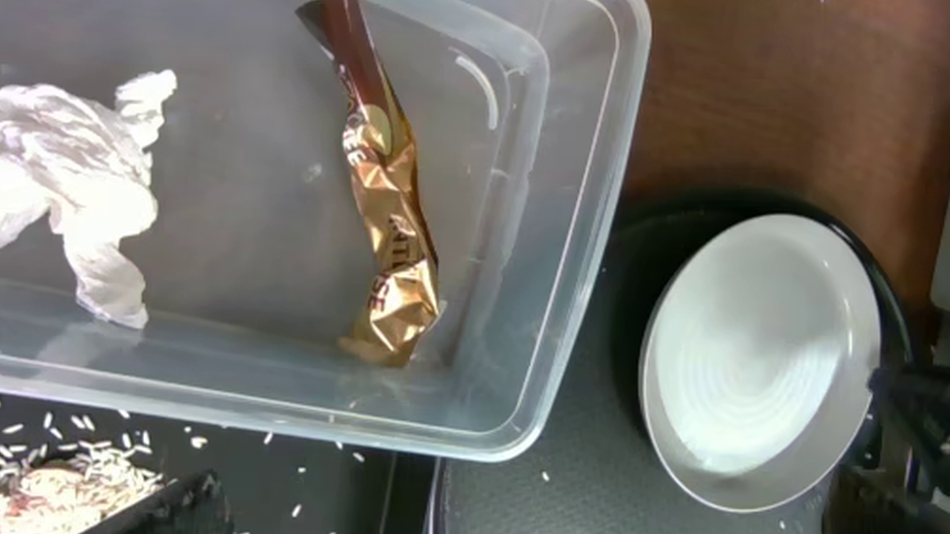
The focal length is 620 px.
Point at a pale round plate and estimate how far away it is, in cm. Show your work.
Position in the image: (756, 359)
Edge pixels: (720, 510), (796, 218)
Size in the image = √((796 − 720)² + (510 − 218)²) = 302 px
True size ≈ 18.7 cm
Distance = focal length × true size ÷ size in the image = 620 × 18.7 ÷ 302 = 38.4 cm
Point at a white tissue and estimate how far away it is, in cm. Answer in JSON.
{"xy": [57, 151], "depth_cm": 21.2}
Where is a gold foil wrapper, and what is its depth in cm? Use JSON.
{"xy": [390, 227], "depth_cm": 27.5}
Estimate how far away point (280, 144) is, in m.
0.279
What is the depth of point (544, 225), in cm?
26.5
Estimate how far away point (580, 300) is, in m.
0.231
